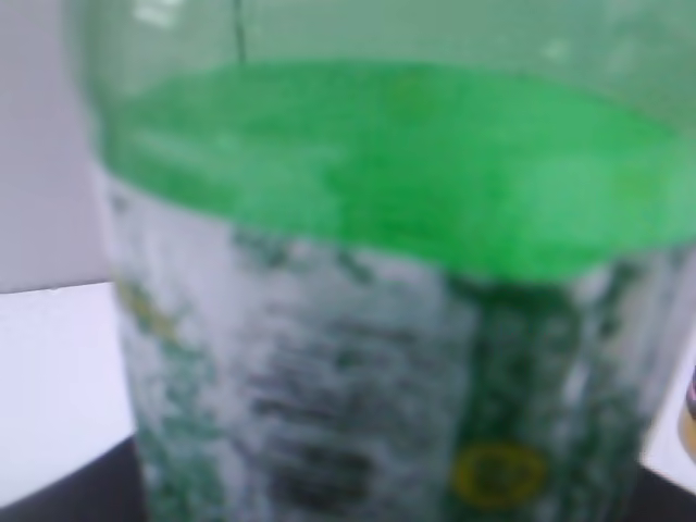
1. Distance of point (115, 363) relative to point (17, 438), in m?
0.047 meters
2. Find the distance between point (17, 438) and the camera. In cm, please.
20.1 centimeters
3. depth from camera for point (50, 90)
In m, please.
0.278 meters
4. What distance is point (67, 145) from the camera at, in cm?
29.3 centimeters
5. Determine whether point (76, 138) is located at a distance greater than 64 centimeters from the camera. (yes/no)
no
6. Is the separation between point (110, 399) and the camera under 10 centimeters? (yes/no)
no
